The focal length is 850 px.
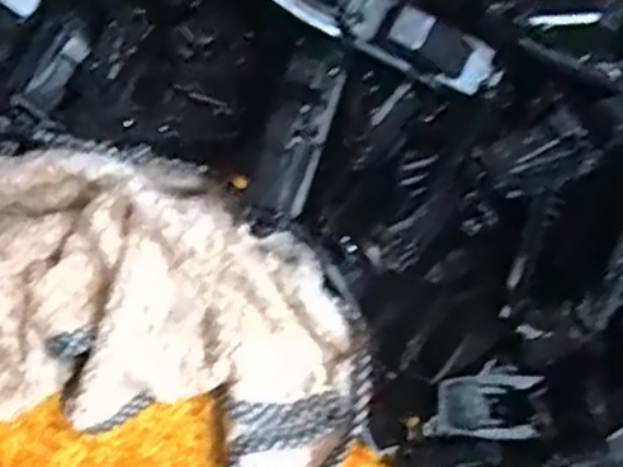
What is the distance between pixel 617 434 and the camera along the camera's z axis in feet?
0.829

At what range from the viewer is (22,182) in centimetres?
28.6

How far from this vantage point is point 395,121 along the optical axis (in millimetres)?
275

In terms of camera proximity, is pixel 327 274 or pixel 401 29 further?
pixel 327 274

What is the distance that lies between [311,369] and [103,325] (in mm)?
72

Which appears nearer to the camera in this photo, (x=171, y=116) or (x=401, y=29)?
(x=401, y=29)

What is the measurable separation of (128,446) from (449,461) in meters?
0.105

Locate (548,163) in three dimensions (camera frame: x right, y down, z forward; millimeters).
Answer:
(71, -21, 264)

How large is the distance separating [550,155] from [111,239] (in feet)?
0.464

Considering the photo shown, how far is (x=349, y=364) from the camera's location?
0.283 m

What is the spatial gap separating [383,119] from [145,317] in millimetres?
98

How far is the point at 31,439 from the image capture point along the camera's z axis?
0.276 m

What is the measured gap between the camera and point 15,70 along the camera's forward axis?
0.295m

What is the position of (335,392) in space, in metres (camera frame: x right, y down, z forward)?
(0.008, 0.053, 0.282)

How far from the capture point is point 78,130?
1.004ft

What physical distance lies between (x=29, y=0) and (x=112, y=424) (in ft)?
0.471

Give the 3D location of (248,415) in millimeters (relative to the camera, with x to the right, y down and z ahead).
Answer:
(-20, 59, 271)

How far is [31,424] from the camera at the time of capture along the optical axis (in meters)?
0.277

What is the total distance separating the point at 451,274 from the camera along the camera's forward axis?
0.915 ft

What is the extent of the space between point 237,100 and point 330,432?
0.119 meters
